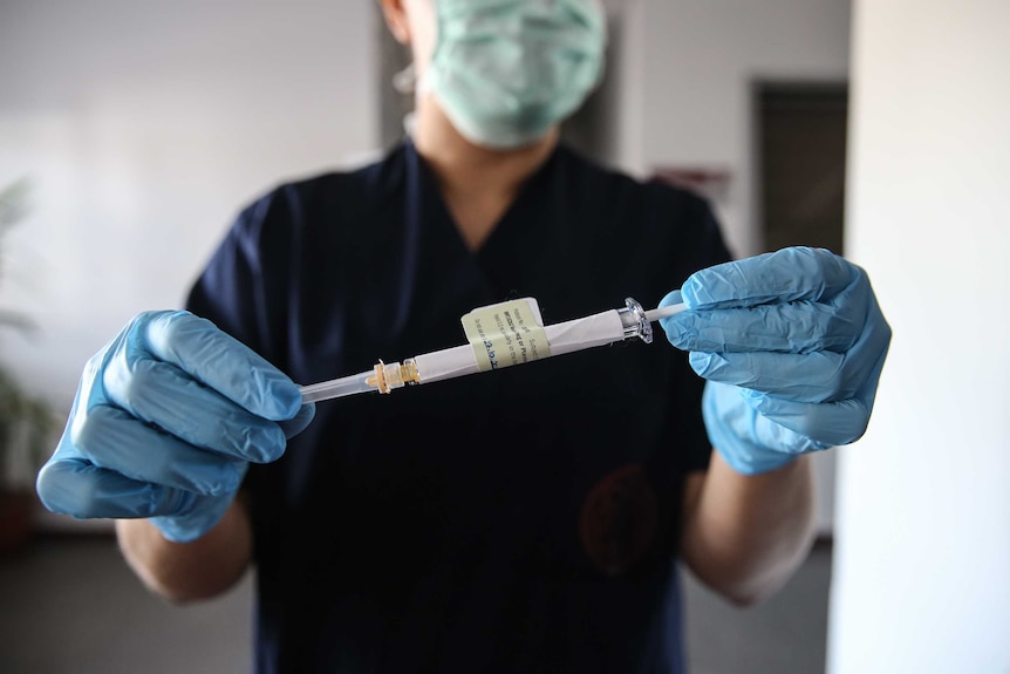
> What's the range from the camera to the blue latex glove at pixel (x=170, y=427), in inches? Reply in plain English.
From the lens, the blue latex glove at pixel (x=170, y=427) is about 9.4 inches away.
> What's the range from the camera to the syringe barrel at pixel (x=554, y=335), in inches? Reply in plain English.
From the lens, the syringe barrel at pixel (x=554, y=335) is about 9.7 inches away.
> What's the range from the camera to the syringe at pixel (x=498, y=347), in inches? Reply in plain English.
From the lens, the syringe at pixel (x=498, y=347) is about 9.4 inches away.
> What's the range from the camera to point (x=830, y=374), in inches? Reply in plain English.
From the lens, point (x=830, y=374) is about 9.7 inches away.
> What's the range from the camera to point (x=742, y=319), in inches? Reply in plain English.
From the lens, point (x=742, y=319) is about 9.7 inches away.
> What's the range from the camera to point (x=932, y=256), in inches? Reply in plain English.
From the lens, point (x=932, y=256) is about 9.8 inches away.
